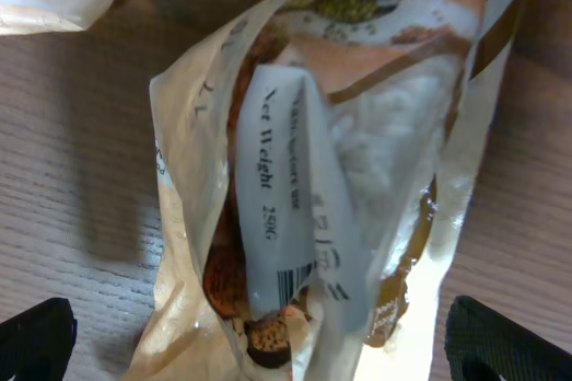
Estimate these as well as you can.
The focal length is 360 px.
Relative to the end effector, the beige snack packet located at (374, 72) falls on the right.
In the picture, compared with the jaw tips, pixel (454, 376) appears lower.
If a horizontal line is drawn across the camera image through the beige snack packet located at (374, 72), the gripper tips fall below it.
